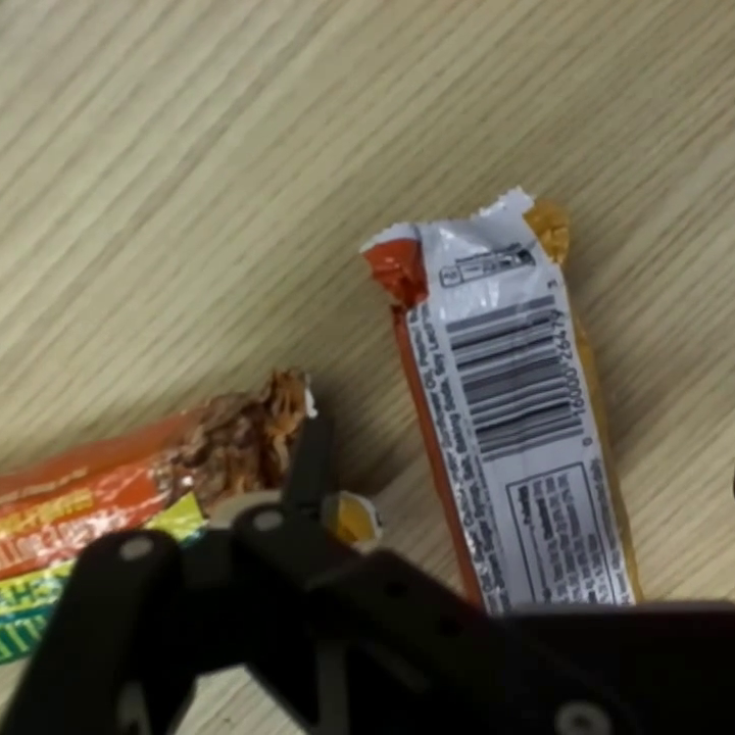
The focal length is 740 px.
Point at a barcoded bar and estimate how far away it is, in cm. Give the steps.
Pixel: (516, 408)
Edges: (423, 439), (590, 390)
Size in the image = √((590 - 423)² + (439 - 390)²) = 174 px
Actual size ≈ 3.8 cm
Distance from the camera = focal length · actual size / size in the image = 740 · 3.8 / 174 = 16.2 cm
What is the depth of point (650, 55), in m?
0.173
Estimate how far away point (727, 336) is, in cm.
18.5
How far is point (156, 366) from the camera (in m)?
0.184
